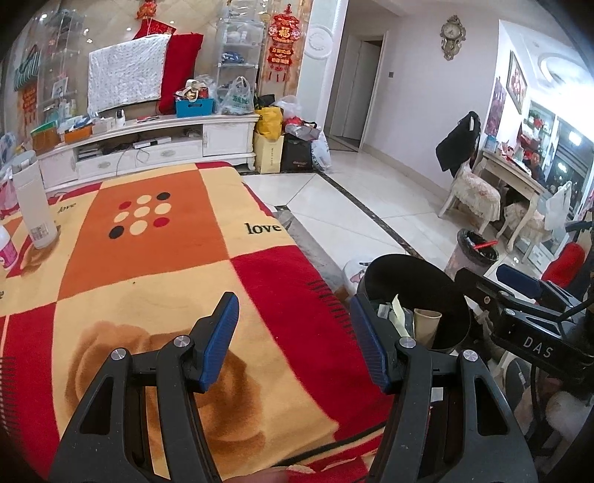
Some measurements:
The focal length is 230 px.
From where this photo was taken, how far away is the blanket-covered table at (149,268)?
a. 245 millimetres
b. 466 millimetres
a. 245 millimetres
In the actual world, the blanket-covered table at (149,268) is how far from pixel (234,99)?
a. 7775 millimetres
b. 4603 millimetres
c. 2725 millimetres
d. 1614 millimetres
d. 1614 millimetres
What's the range from the camera to pixel (133,132)?
a. 1188 millimetres
b. 2562 millimetres
c. 5526 millimetres
d. 550 millimetres
a. 1188 millimetres
What distance separates pixel (202,331) from pixel (305,408)?
a. 77 millimetres
b. 230 millimetres
c. 133 millimetres
c. 133 millimetres
Is pixel (234,99) less than 1100 millimetres out from the lens?
a. No
b. Yes
a. No
